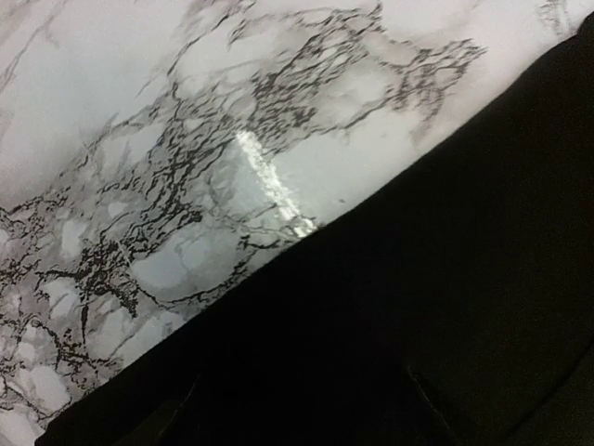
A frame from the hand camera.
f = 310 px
[INFO] sensor-to-spot at (150,267) distance (metres): 0.10
[INFO] the spot at (420,124) depth (from camera) (metres): 0.11
[INFO] camera range to the spot at (308,340) (metres): 0.10
[INFO] the spot at (224,108) observed depth (metres): 0.11
[INFO] the spot at (155,408) distance from lens (metres): 0.10
[INFO] sensor-to-spot at (386,177) distance (metres): 0.11
[INFO] the spot at (132,174) depth from viewpoint (metres): 0.10
